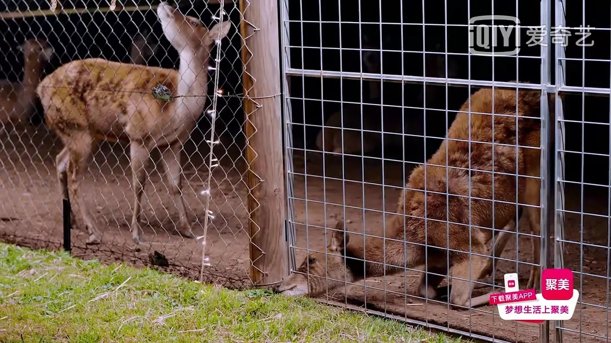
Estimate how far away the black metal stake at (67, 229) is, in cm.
535.5
